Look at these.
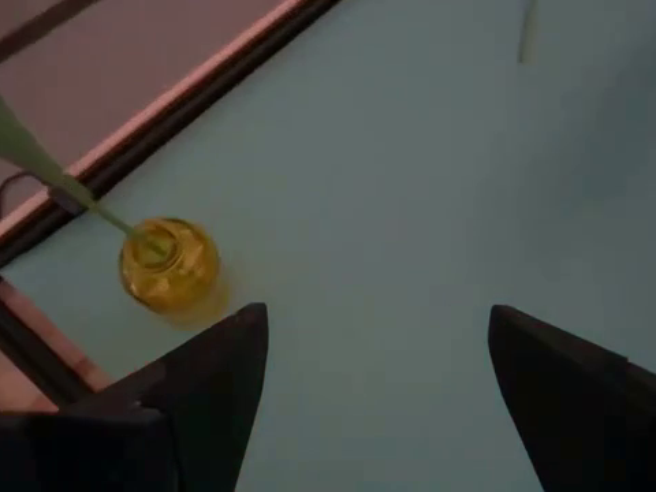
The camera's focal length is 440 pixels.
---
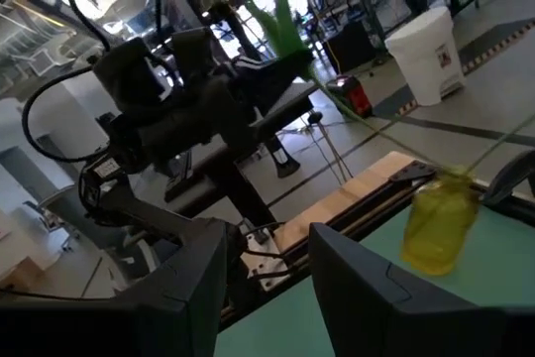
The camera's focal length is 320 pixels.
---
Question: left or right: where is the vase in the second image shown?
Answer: right

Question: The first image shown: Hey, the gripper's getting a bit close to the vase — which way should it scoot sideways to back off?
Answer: right

